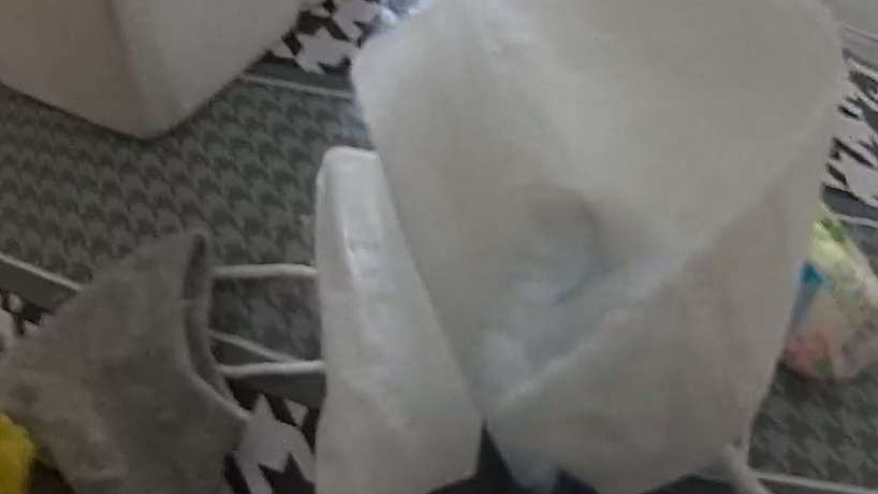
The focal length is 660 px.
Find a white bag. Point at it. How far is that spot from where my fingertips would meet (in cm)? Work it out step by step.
Where the fingertips would meet: pixel (539, 447), depth ≈ 12.9 cm
White bag: pixel (600, 126), depth ≈ 8.9 cm
Ahead = object depth − fingertip depth = 8.9 − 12.9 = -4.0 cm
Right of the fingertips ≈ 0.8 cm
Down from the fingertips ≈ -5.6 cm
Straight-line distance = √(ahead² + right² + down²) = √((-4.0)² + 0.8² + (-5.6)²) = 6.9 cm
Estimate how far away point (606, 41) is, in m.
0.093
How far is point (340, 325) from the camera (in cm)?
11.8
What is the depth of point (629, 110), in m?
0.090
